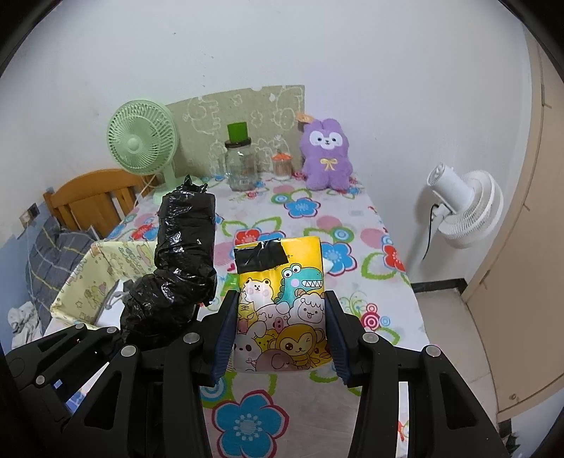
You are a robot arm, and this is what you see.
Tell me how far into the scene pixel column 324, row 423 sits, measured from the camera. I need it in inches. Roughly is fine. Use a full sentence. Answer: From the lens, pixel column 324, row 423 is about 7 in away.
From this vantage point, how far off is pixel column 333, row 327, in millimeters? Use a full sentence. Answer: Measured from the camera, pixel column 333, row 327 is 88 mm away.
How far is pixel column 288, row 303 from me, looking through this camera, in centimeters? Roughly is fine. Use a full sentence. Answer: The estimated depth of pixel column 288, row 303 from the camera is 10 cm.
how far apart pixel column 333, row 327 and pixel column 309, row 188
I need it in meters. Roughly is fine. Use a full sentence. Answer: The distance of pixel column 333, row 327 from pixel column 309, row 188 is about 0.51 m.
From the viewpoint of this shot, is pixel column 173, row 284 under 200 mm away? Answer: yep
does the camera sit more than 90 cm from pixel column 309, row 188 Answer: nope
